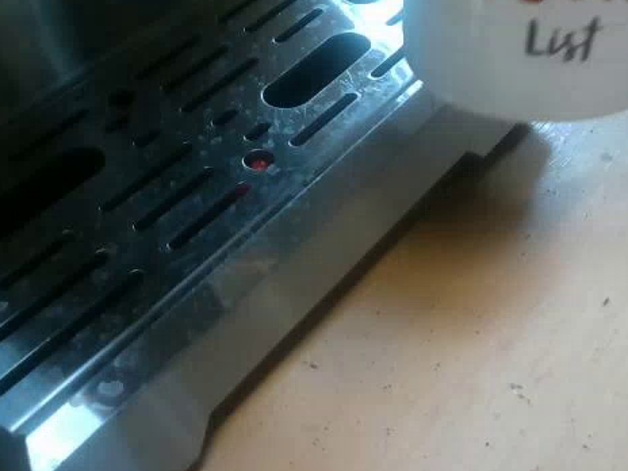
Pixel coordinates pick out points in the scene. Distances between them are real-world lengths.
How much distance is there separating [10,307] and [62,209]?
4.2 centimetres

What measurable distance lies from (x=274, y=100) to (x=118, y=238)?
88mm

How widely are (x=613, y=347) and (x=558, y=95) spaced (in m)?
0.096

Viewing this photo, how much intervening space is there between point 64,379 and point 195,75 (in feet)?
0.468

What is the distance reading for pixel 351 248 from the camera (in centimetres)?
28.3

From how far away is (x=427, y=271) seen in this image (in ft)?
1.025

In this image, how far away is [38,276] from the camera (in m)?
0.247

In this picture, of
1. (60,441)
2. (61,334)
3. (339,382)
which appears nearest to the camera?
(60,441)

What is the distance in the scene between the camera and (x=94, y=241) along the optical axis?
25.6cm

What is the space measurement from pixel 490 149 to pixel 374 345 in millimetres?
101

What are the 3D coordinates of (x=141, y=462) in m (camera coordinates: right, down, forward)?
(-0.048, 0.063, 0.226)

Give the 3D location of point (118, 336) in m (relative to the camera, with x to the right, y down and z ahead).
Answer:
(-0.055, 0.028, 0.229)

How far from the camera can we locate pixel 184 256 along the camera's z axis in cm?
24.9

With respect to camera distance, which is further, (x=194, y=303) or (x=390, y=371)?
(x=390, y=371)

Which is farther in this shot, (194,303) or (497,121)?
(497,121)

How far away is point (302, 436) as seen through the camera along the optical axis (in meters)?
0.263

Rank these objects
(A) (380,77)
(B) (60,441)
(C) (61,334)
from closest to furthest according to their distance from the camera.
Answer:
(B) (60,441), (C) (61,334), (A) (380,77)

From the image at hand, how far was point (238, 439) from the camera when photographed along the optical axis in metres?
0.263

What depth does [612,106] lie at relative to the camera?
24.2 centimetres

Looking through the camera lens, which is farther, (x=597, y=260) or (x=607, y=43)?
(x=597, y=260)

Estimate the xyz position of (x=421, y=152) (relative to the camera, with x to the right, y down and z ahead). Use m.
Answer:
(0.039, -0.030, 0.302)

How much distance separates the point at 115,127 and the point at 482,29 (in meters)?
0.138

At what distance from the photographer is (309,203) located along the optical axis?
26.5cm
